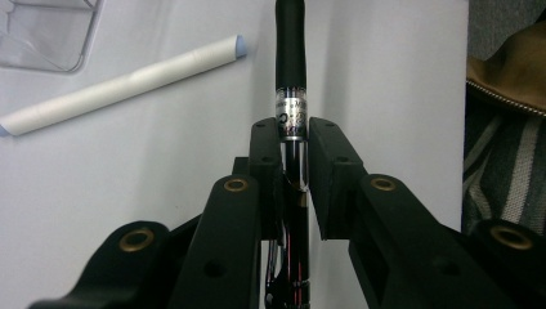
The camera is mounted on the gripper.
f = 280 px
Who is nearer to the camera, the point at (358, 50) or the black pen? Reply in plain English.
It's the black pen.
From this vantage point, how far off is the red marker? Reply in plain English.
I can't find the red marker in this picture.
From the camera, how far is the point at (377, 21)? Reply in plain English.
Roughly 15.4 cm.
